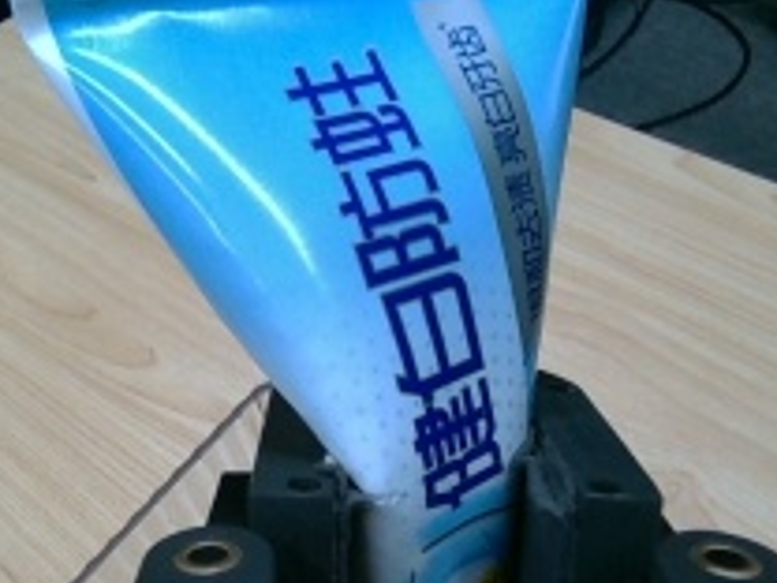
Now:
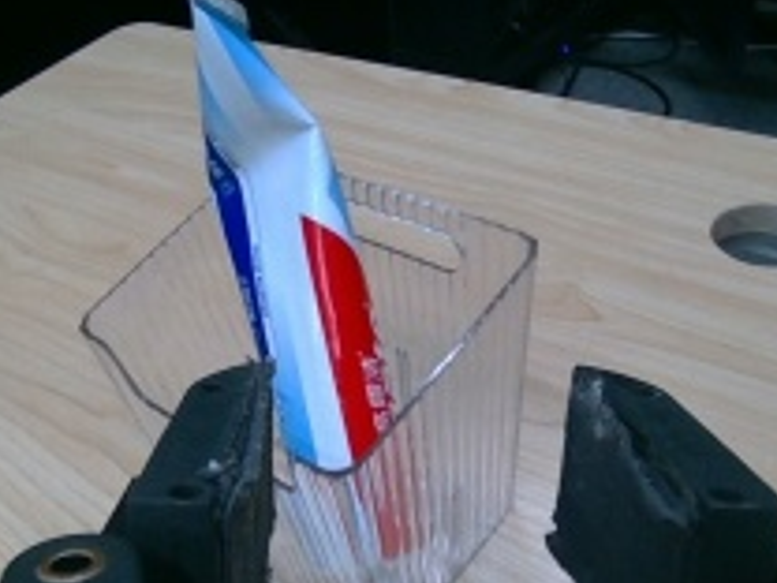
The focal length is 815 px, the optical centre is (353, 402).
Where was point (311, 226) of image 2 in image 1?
out of view
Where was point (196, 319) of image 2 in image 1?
out of view
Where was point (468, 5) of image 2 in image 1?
out of view
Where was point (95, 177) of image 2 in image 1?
[66, 190]
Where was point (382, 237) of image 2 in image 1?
hidden
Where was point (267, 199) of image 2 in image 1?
hidden
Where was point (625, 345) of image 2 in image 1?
out of view
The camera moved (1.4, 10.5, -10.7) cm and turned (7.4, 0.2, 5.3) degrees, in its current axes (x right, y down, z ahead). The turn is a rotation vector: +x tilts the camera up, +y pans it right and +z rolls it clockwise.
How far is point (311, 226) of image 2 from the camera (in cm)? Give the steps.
Same point in image 1: out of view, so can't triangulate
Estimated depth ≈ 23.9 cm
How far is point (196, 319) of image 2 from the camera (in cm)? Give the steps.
Same point in image 1: out of view, so can't triangulate
Estimated depth ≈ 27.8 cm
